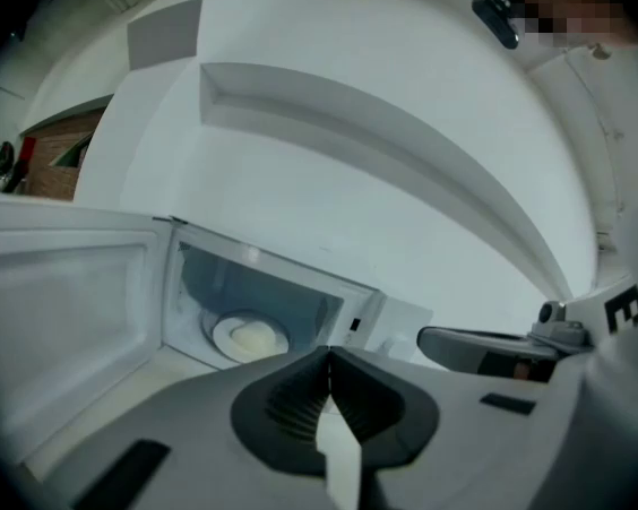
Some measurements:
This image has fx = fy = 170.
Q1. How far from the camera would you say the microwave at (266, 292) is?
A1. I'd estimate 48.3 cm.

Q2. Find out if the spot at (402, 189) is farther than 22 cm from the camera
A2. yes

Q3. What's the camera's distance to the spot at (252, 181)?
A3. Depth: 50.7 cm.

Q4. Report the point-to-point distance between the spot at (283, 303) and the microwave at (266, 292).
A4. It's about 6.0 cm.

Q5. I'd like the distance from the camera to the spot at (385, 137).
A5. 50.1 cm, roughly.

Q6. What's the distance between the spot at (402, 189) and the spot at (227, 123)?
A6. Looks like 65.2 cm.

